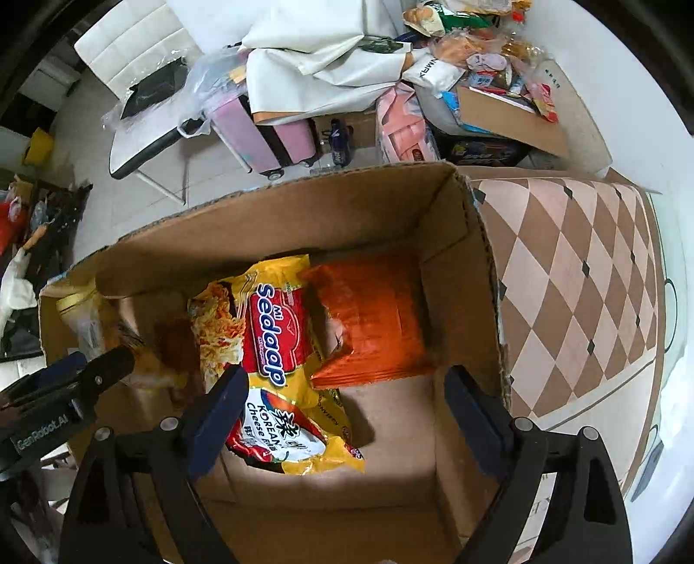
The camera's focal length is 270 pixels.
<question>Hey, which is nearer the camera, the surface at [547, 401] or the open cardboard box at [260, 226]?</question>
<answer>The open cardboard box at [260, 226].</answer>
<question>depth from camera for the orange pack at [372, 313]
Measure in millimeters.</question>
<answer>141 mm.</answer>
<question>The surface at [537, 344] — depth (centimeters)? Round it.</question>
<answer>19 cm.</answer>
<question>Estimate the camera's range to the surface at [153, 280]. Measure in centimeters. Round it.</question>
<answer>17 cm.</answer>
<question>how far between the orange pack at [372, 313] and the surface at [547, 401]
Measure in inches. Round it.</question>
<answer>8 in.</answer>
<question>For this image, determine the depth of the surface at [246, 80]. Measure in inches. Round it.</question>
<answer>16 in.</answer>
